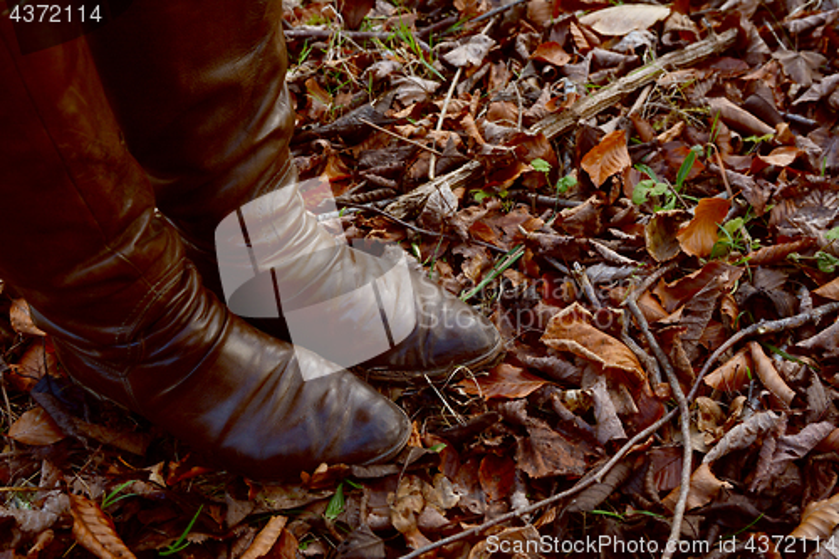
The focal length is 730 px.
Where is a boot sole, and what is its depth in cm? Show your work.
Pixel: (438, 371)
Edge pixels: (364, 378), (502, 356)
Size in pixels = √((502 - 364)² + (378 - 356)²) = 140 px
Physical size ≈ 10.1 cm
Distance = focal length × physical size / size in pixels = 730 × 10.1 / 140 = 52.7 cm
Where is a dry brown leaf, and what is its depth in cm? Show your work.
Pixel: (591, 343)
Edge pixels: (551, 319), (645, 376)
Size in pixels = √((645 - 551)² + (376 - 319)²) = 110 px
Physical size ≈ 7.8 cm
Distance = focal length × physical size / size in pixels = 730 × 7.8 / 110 = 51.8 cm
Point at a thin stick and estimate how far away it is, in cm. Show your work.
Pixel: (420, 229)
Edge pixels: (344, 203), (505, 252)
Size in pixels = √((505 - 344)² + (252 - 203)²) = 168 px
Physical size ≈ 14.3 cm
Distance = focal length × physical size / size in pixels = 730 × 14.3 / 168 = 62.1 cm
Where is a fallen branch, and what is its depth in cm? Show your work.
Pixel: (576, 113)
Edge pixels: (388, 210), (734, 29)
Size in pixels = √((734 - 388)² + (210 - 29)²) = 390 px
Physical size ≈ 36.5 cm
Distance = focal length × physical size / size in pixels = 730 × 36.5 / 390 = 68.3 cm
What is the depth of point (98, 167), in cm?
37.5
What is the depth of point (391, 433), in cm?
48.6
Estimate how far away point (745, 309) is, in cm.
54.4
